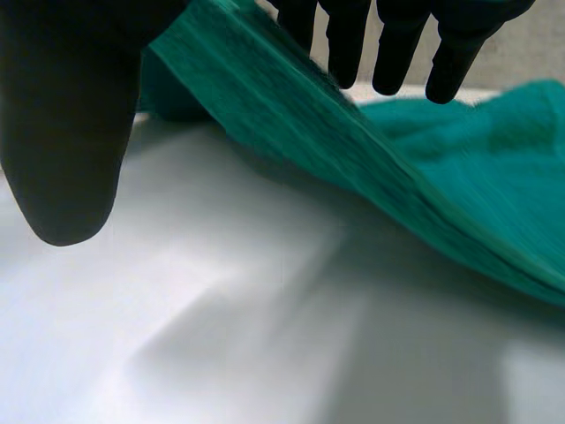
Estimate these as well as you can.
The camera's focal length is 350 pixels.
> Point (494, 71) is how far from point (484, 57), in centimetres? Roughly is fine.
3
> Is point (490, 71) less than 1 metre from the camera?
Yes.
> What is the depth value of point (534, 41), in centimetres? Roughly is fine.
54
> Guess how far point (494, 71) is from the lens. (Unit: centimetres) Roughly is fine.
58
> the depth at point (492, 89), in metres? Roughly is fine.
0.59
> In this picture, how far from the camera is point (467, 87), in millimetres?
605
